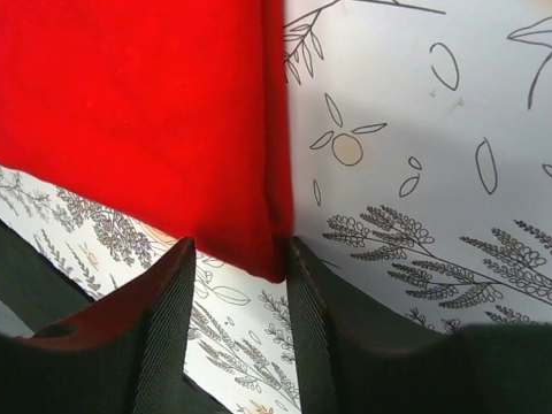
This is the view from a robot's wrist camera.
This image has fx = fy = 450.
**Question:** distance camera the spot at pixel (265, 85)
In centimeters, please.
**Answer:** 12.5

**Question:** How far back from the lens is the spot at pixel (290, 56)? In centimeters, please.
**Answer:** 12.1

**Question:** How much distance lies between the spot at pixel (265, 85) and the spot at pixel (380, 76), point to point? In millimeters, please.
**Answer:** 32

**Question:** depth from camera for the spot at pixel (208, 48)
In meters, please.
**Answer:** 0.119

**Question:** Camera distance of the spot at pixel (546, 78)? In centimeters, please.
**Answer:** 9.0

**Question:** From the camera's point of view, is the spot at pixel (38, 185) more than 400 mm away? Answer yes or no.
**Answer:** No.

